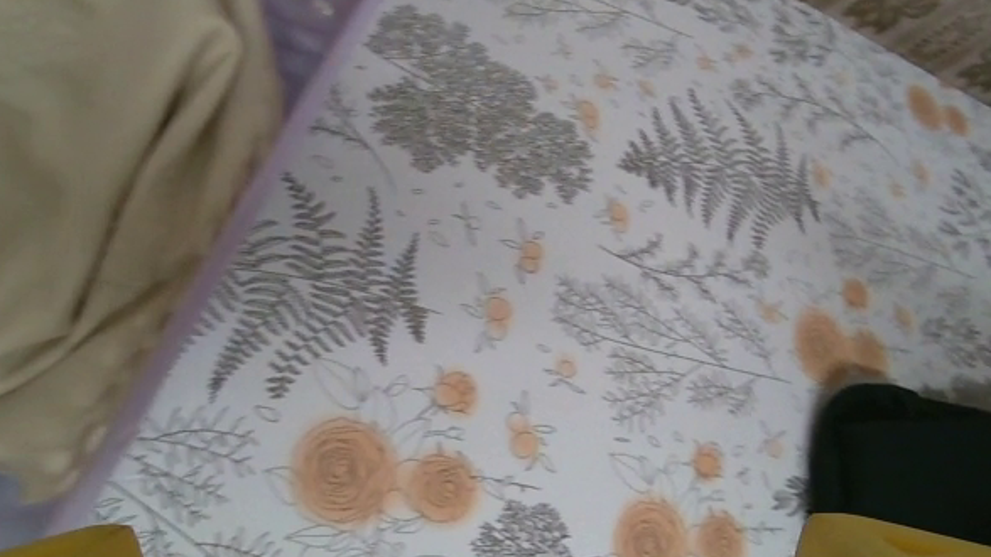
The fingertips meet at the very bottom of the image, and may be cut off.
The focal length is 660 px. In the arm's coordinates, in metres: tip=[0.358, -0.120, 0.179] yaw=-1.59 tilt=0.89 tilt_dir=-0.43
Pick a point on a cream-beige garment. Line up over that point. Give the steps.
Cream-beige garment: pixel (97, 93)
Where the gripper would land: (269, 547)
Gap right in the picture ≈ -0.070 m
Gap up in the picture ≈ 0.125 m
Picture right, in the arm's axes = (cos(yaw), sin(yaw)) = (cos(-1.59), sin(-1.59)) = (-0.019, -1.000)
Picture up, in the arm's axes = (-sin(yaw), cos(yaw)) = (1.000, -0.019)
Move = gap right × picture right + gap up × picture up = -0.070 × (-0.019, -1.000) + 0.125 × (1.000, -0.019) = (0.126, 0.068) m
New position = tip + move = (0.358, -0.120) + (0.126, 0.068) = (0.484, -0.052) m
Distance to move = √(0.126² + 0.068²) = 0.143 m
Lined up before the move (within 0.02 m)? 0.143 ≥ 0.02, so no
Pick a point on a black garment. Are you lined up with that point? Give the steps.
Black garment: pixel (898, 456)
Where the gripper would land: (269, 547)
Gap right in the picture ≈ 0.299 m
Gap up in the picture ≈ 0.038 m
Picture right, in the arm's axes = (cos(yaw), sin(yaw)) = (cos(-1.59), sin(-1.59)) = (-0.019, -1.000)
Picture up, in the arm's axes = (-sin(yaw), cos(yaw)) = (1.000, -0.019)
Move = gap right × picture right + gap up × picture up = 0.299 × (-0.019, -1.000) + 0.038 × (1.000, -0.019) = (0.032, -0.300) m
New position = tip + move = (0.358, -0.120) + (0.032, -0.300) = (0.390, -0.420) m
Distance to move = √(0.032² + (-0.300)²) = 0.302 m
Lined up (within 0.02 m)? 0.302 ≥ 0.02, so no
